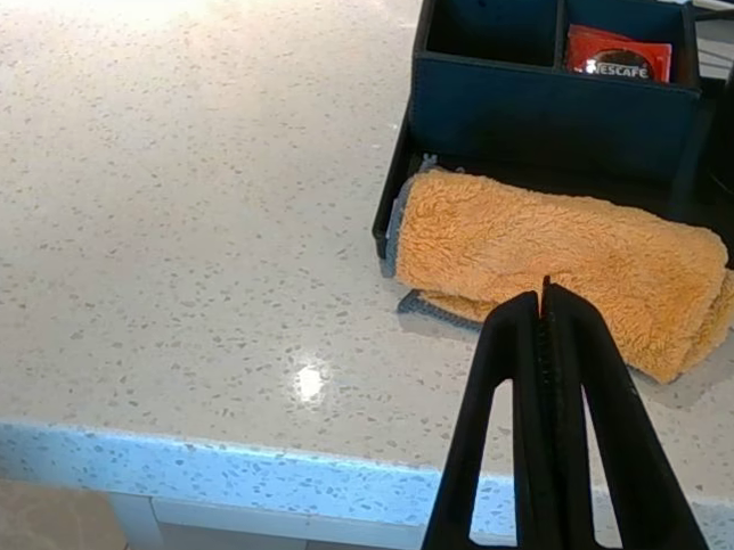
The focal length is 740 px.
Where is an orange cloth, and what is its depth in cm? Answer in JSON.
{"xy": [491, 235], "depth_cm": 31.8}
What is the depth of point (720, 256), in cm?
32.0
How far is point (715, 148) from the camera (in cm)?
43.6
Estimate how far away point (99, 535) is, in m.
1.16
